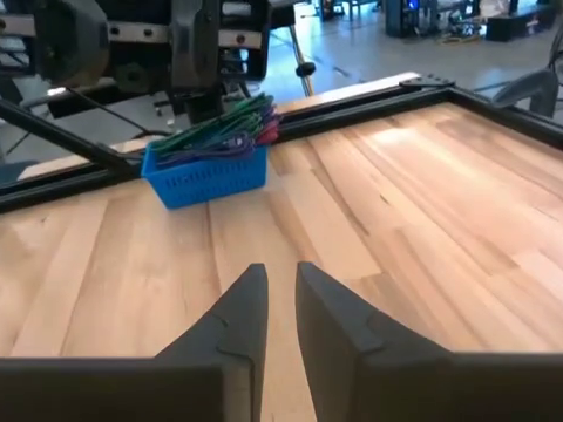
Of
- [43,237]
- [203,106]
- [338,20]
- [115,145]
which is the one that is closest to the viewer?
[43,237]

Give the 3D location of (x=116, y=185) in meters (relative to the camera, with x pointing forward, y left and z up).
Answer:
(0.545, 0.245, 0.037)

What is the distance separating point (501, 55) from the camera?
11.803 feet

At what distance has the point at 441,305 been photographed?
286mm

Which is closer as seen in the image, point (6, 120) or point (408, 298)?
point (408, 298)

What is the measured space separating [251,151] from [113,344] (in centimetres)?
22.3

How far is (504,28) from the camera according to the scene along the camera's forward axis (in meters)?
3.88

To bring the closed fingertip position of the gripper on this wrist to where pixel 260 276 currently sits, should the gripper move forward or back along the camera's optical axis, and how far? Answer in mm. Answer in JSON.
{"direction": "back", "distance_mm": 17}

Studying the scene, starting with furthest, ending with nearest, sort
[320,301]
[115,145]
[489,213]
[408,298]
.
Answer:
[115,145] → [489,213] → [408,298] → [320,301]

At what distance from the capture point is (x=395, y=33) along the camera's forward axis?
16.308 feet

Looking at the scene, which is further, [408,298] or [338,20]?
[338,20]

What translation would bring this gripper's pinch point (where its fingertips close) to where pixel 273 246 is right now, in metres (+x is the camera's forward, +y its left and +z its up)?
(0.261, 0.008, -0.015)

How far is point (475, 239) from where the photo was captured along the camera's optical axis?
34.0 centimetres

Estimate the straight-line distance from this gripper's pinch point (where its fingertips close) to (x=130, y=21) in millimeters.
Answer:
201

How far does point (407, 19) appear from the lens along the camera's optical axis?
4745 millimetres

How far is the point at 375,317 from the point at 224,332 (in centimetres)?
2.9

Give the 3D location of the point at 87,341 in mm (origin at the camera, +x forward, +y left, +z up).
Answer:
(299, 161, -108)

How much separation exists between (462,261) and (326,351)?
277mm

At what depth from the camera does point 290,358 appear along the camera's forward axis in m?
0.26

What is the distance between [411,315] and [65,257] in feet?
1.19

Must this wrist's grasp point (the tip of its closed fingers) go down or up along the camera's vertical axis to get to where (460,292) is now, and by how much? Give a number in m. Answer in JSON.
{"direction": "down", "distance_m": 0.041}

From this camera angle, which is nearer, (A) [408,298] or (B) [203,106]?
(A) [408,298]

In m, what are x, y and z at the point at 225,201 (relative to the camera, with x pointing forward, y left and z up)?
(0.456, 0.068, 0.012)

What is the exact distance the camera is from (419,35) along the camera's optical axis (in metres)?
4.76

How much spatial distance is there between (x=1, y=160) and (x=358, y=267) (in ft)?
7.85

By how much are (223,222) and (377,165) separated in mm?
199

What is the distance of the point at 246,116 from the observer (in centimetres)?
43.1
